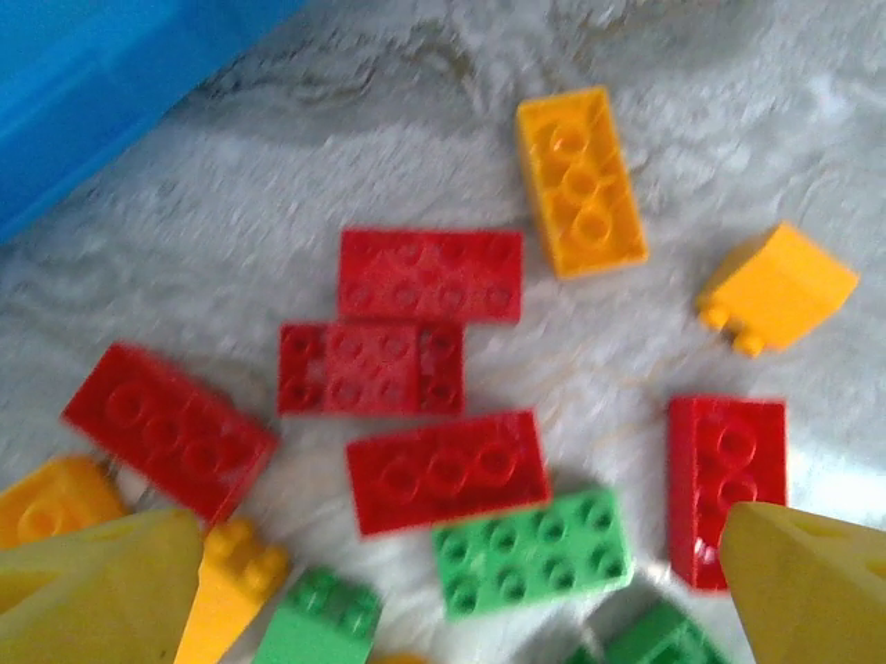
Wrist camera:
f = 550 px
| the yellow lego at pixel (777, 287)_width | 36 millimetres. |
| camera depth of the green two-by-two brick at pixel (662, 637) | 177 millimetres. |
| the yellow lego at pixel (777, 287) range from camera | 178 millimetres. |
